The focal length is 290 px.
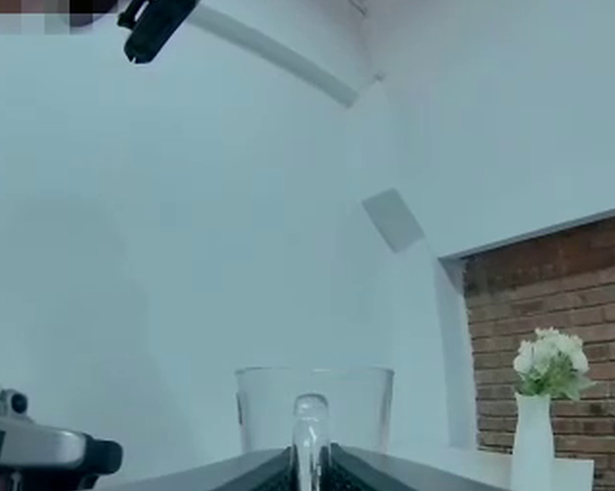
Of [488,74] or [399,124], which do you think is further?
[399,124]

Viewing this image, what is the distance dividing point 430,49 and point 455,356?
1.268 metres

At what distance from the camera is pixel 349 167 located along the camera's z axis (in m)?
1.067

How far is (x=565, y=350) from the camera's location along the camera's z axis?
0.423 meters

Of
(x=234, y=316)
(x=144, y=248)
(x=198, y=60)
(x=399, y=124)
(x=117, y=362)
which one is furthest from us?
(x=399, y=124)

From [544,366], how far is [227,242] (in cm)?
72.1

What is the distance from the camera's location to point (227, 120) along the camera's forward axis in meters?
0.786

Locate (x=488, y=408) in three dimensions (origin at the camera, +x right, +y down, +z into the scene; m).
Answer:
(0.648, 0.558, 0.826)

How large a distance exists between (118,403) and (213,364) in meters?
0.203

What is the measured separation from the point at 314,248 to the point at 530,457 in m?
0.734

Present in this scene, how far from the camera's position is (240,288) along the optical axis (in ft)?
2.159

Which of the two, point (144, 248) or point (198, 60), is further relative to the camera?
point (198, 60)

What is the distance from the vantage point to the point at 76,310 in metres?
0.436

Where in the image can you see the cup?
[316, 408]

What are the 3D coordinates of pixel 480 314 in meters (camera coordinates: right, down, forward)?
(0.628, 0.232, 0.940)

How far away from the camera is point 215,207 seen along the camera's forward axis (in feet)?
2.244

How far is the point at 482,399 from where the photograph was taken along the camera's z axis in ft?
2.803

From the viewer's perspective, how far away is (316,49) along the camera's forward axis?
3.568 ft
